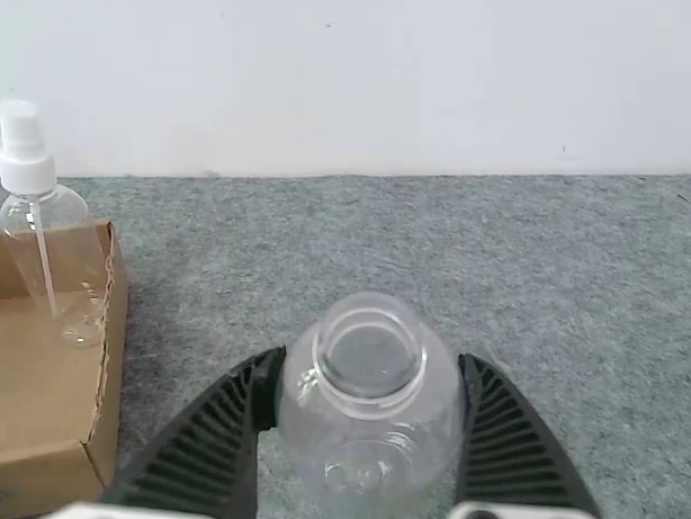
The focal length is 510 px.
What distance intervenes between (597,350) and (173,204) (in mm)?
376

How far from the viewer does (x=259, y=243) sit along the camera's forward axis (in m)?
0.433

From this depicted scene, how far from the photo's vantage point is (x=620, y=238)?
19.30 inches

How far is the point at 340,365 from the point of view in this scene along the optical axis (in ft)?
0.371

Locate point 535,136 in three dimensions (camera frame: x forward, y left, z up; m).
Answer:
(0.531, -0.200, 0.129)

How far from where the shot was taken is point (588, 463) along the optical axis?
307 mm

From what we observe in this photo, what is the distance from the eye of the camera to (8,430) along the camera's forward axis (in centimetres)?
29.5

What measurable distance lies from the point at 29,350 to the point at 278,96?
0.937 ft

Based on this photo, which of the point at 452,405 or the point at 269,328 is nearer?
the point at 452,405

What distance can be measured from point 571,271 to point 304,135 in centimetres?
27.9

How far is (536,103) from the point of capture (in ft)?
1.656

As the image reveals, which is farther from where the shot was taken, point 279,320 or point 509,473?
point 279,320

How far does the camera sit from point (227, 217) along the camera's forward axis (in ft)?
1.497

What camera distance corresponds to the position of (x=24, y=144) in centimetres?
25.4

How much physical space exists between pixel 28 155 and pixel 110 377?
4.76 inches

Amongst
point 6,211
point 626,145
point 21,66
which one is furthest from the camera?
point 626,145

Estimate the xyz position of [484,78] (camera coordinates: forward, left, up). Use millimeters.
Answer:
(479, -132, 171)

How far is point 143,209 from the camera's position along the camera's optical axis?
0.458 meters

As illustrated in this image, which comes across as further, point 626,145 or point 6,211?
point 626,145

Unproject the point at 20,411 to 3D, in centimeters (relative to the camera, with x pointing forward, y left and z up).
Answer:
(30.5, 19.2, -9.0)

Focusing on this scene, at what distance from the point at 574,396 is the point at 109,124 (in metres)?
0.450

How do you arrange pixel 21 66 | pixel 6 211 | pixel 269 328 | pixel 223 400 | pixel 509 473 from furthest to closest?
1. pixel 21 66
2. pixel 269 328
3. pixel 6 211
4. pixel 223 400
5. pixel 509 473

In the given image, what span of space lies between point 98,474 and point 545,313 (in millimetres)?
324
